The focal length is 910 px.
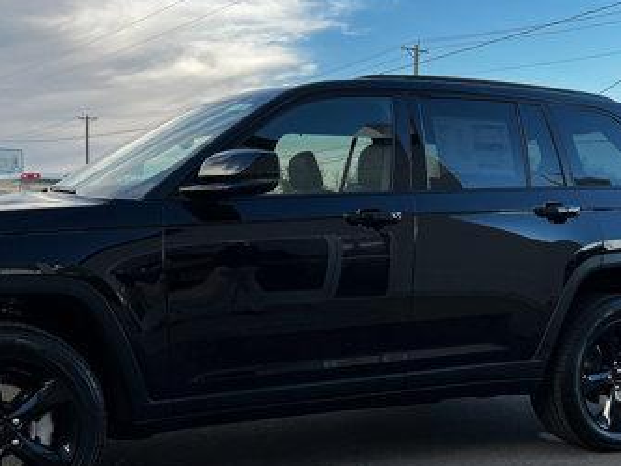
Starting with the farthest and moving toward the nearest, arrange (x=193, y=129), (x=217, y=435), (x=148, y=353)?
1. (x=217, y=435)
2. (x=193, y=129)
3. (x=148, y=353)

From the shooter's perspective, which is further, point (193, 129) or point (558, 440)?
point (558, 440)

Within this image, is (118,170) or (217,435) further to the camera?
(217,435)

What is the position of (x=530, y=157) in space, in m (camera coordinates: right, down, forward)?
(1.12, -0.38, 4.86)

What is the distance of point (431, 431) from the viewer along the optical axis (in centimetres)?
541

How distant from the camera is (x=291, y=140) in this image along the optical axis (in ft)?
13.8

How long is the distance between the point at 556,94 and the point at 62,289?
296cm

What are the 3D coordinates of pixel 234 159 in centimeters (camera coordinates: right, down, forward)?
(-31, -29, 366)

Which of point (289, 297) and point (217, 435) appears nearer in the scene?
point (289, 297)

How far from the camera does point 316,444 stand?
16.4 feet

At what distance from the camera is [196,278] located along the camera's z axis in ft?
12.2

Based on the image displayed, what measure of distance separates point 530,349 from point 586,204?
82cm

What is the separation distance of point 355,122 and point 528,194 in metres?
1.00

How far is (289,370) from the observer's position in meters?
3.98

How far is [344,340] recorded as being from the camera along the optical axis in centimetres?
412

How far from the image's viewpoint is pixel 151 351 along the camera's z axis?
12.0ft

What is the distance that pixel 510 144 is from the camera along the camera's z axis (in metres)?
4.83

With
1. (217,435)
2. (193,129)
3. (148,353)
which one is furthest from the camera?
(217,435)

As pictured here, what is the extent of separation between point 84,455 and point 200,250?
95 centimetres

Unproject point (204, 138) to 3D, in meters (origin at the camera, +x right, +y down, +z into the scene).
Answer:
(-0.47, -0.42, 4.08)

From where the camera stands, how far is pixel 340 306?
4.09 m

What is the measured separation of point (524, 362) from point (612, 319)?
0.59m

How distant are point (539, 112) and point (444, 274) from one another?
1156 millimetres
